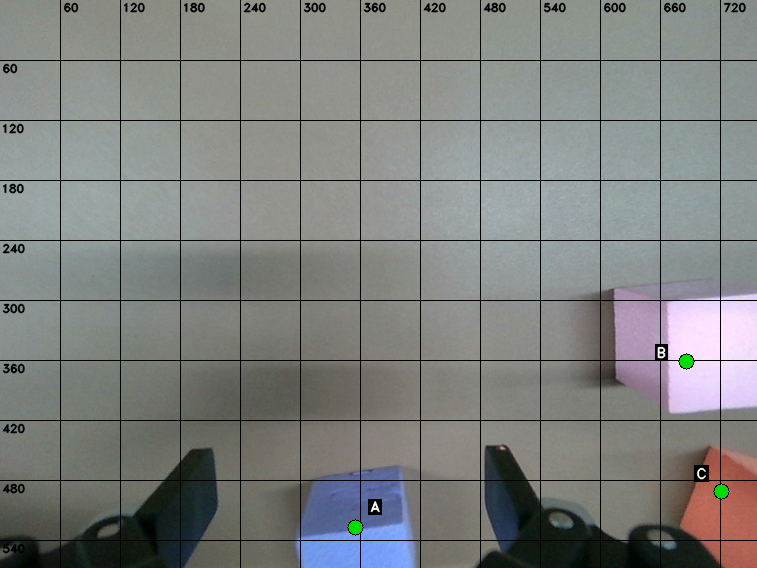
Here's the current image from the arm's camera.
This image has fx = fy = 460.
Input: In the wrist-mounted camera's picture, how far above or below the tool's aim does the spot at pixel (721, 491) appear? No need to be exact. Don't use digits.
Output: Down eight centimetres.
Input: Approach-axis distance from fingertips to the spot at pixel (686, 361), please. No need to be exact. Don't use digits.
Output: Seven centimetres.
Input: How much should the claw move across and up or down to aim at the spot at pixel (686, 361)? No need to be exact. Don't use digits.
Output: Right seventeen centimetres, up one centimetre.
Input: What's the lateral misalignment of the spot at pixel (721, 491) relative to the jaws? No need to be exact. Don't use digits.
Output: Right twenty-two centimetres.
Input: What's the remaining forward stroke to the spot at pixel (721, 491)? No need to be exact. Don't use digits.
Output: Ten centimetres.
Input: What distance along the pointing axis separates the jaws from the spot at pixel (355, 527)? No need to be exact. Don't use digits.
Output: Eight centimetres.
